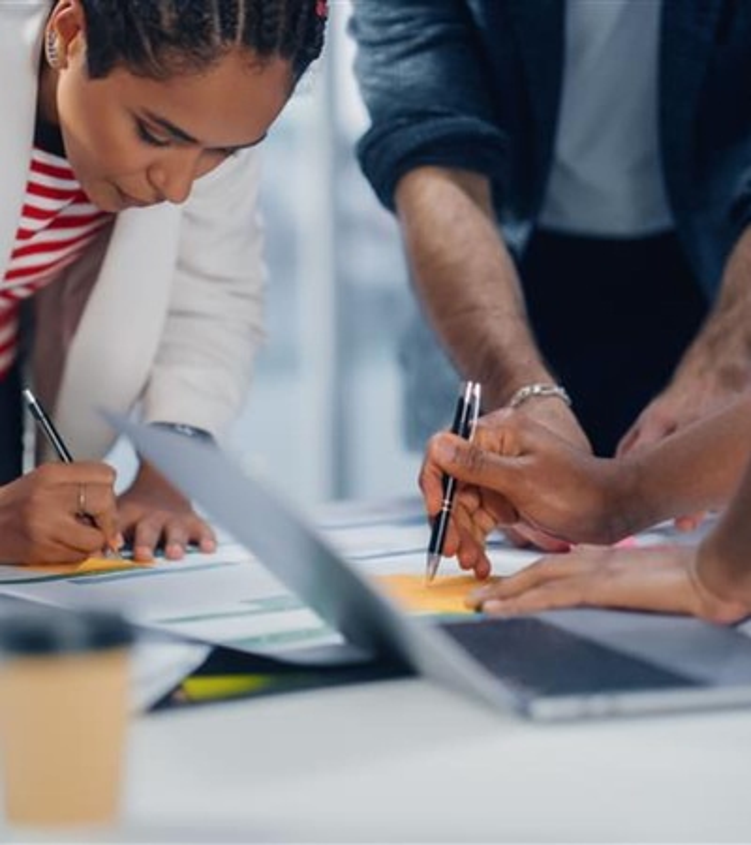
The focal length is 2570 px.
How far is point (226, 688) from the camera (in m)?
2.128
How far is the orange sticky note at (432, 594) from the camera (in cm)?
260.5
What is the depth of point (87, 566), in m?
2.892
